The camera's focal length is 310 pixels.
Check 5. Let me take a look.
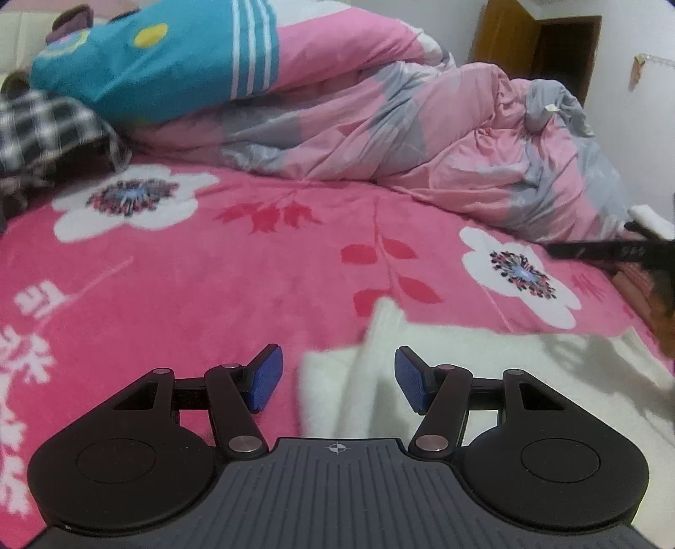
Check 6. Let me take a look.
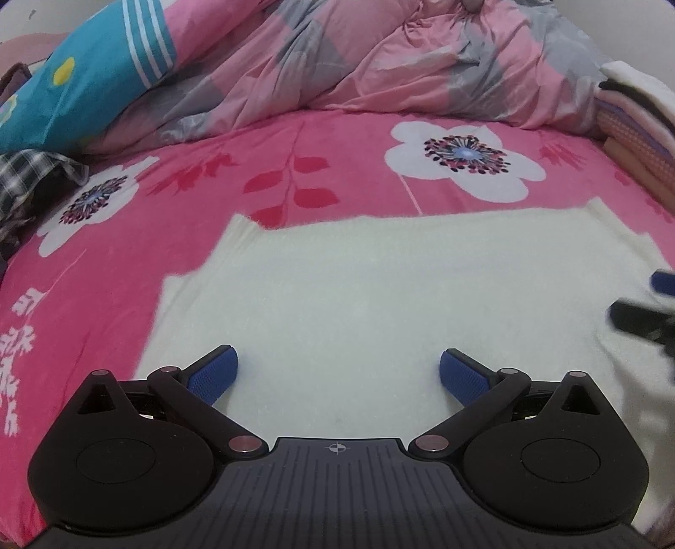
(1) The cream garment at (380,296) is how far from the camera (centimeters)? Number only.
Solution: 17.2
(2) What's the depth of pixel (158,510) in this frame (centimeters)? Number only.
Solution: 3.7
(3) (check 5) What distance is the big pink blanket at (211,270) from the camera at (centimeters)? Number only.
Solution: 25.9
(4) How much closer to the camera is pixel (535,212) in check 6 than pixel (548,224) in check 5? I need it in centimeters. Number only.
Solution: 29.8
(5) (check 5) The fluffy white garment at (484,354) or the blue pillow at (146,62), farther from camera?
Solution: blue pillow
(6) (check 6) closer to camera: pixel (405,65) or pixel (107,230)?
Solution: pixel (107,230)
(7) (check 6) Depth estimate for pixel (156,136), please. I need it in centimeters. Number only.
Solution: 47.3
